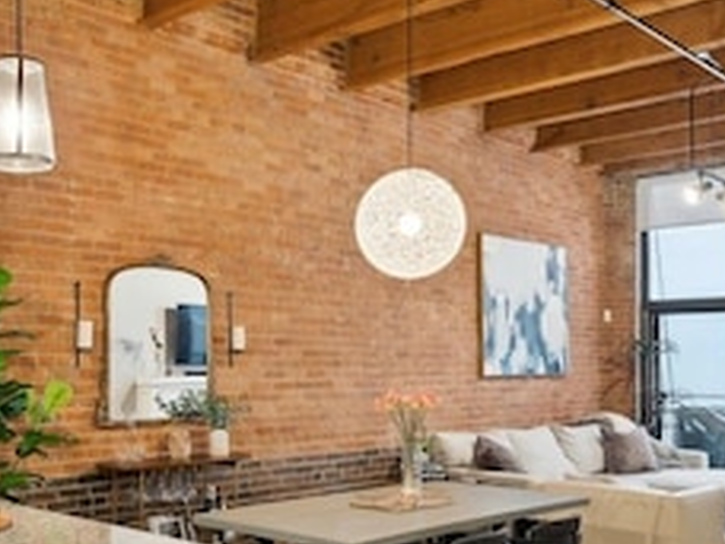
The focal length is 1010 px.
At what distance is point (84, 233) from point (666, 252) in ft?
21.3

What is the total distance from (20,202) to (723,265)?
692cm

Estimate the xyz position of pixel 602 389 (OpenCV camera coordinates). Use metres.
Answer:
(2.20, 1.12, 9.71)

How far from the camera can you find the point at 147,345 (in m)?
5.21

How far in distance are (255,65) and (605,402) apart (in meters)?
5.29

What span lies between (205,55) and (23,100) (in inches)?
124

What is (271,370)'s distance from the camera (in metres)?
5.94

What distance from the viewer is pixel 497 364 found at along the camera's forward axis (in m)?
8.03

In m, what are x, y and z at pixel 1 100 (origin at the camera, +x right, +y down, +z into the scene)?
(-0.97, -0.46, 2.65)

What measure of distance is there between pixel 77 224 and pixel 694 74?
4.32 m

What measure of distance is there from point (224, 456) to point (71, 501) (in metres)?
0.90

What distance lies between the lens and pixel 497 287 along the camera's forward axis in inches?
319

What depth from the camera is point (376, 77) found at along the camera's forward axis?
257 inches

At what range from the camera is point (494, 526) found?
465 cm

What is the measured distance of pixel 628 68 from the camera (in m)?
6.93

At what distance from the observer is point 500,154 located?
8.33m

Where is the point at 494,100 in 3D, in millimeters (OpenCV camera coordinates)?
(938, -1250, 7765)

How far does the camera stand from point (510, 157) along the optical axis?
846 centimetres
